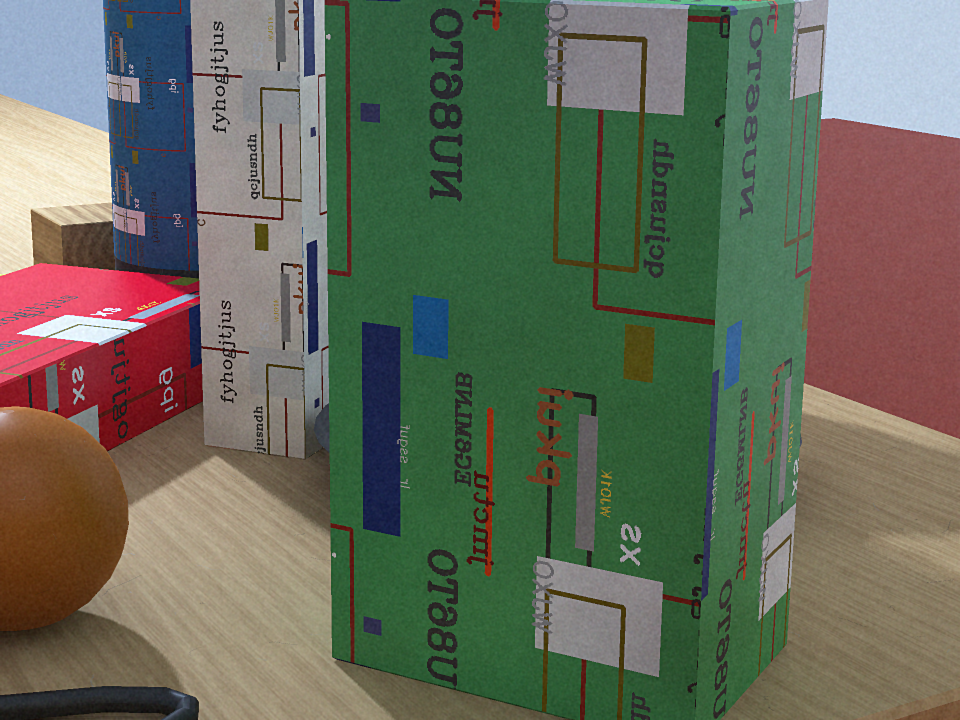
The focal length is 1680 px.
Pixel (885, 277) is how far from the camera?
376.2 cm
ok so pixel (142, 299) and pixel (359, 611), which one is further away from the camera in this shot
pixel (142, 299)
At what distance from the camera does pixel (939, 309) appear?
346.4 cm
